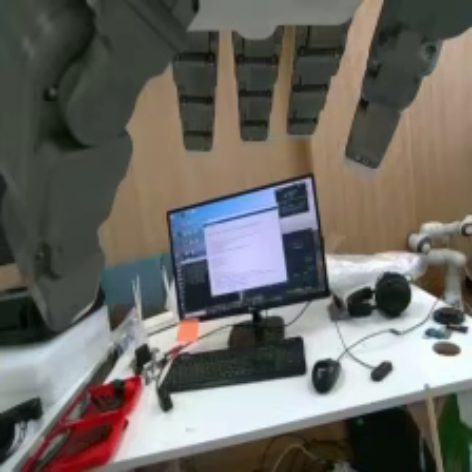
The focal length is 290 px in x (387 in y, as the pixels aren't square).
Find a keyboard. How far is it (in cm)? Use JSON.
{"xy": [285, 357], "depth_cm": 85.7}
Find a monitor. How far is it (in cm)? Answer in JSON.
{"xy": [253, 251], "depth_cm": 101.9}
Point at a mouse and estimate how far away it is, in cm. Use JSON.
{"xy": [325, 374], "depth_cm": 72.2}
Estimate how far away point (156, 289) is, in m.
2.475
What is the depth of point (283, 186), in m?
1.006
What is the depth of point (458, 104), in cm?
241.5
